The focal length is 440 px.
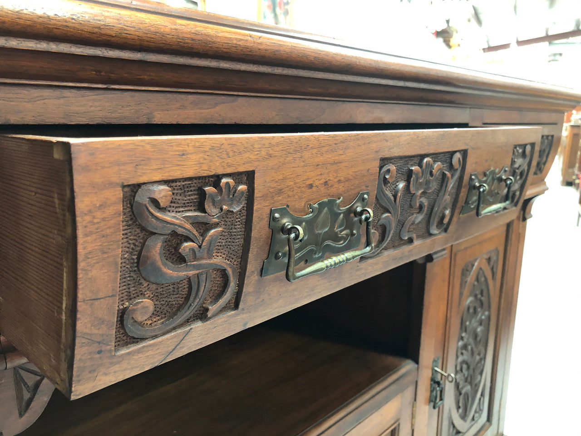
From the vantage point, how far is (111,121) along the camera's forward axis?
0.33m

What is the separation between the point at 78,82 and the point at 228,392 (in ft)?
1.70

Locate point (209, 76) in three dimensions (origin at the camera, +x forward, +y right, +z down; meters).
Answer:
(0.36, -0.07, -0.11)

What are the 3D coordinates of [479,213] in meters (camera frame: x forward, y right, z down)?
(0.69, 0.30, -0.01)

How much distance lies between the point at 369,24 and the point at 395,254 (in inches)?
19.9

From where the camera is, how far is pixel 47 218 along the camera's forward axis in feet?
0.89

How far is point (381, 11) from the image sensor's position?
0.87 metres

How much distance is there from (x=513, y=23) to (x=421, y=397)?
317 cm

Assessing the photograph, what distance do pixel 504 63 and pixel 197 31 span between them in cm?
238

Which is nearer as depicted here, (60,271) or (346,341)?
(60,271)

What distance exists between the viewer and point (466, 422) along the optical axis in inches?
38.2

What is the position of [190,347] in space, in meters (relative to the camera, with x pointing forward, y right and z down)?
(0.36, -0.08, 0.11)

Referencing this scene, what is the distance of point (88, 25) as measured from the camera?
10.7 inches

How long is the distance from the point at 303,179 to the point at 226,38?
13 centimetres

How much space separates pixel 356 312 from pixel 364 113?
0.46 metres

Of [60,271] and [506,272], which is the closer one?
[60,271]

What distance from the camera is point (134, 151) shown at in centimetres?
27

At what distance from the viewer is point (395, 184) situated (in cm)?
52

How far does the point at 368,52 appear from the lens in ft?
1.43

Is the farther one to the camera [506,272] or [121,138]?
[506,272]

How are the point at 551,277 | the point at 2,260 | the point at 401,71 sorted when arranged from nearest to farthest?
the point at 2,260 < the point at 401,71 < the point at 551,277

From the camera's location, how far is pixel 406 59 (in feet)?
1.56

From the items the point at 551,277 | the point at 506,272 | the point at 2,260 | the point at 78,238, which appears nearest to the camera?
the point at 78,238
